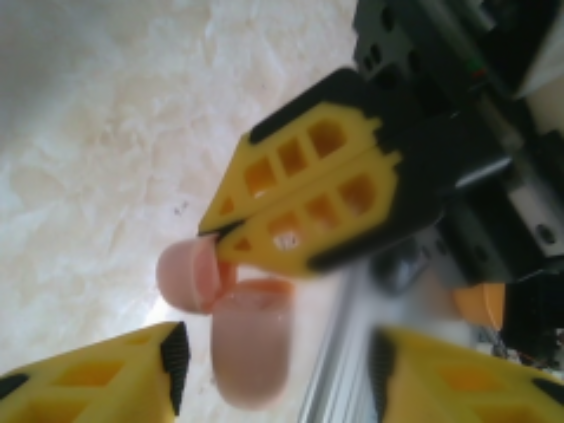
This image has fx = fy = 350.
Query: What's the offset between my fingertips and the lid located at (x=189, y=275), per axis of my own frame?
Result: 2.4 centimeters to the left; 1.7 centimeters up; 0.6 centimeters forward
